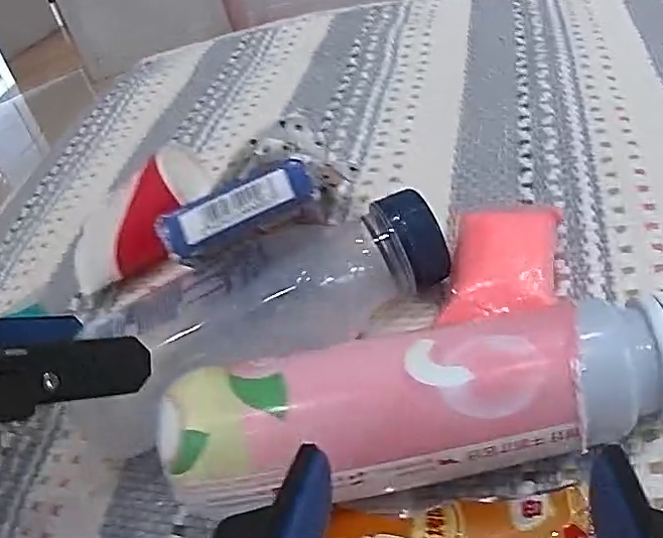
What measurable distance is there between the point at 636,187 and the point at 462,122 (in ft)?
0.382

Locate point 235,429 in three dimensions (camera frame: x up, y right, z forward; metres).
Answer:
(-0.047, -0.030, 0.180)

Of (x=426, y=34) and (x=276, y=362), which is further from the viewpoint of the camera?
(x=426, y=34)

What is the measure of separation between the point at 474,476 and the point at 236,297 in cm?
10.7

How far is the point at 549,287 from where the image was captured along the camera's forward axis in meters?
0.229

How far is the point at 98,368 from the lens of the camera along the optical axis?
197 millimetres

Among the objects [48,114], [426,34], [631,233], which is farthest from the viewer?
[48,114]

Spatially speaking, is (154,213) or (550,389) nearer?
(550,389)

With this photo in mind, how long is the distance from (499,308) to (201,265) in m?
0.115

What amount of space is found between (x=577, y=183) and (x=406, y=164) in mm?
95

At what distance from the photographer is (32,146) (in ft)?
5.906

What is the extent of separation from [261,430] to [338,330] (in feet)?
0.230

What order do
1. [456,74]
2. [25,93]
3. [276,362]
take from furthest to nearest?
[25,93] > [456,74] > [276,362]

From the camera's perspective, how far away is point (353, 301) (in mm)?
240

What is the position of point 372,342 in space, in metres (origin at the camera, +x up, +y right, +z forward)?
(-0.022, 0.012, 0.190)

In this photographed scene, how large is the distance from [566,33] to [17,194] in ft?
1.492

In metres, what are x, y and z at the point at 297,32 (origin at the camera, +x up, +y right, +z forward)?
(0.212, -0.037, 0.534)

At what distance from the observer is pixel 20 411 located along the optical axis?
16.5 centimetres

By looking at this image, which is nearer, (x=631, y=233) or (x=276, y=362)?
(x=276, y=362)

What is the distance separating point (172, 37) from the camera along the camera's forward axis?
188.1 centimetres

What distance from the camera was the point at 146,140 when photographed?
0.468m

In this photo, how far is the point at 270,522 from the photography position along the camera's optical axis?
0.308 ft

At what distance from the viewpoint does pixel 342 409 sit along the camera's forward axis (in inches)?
6.92
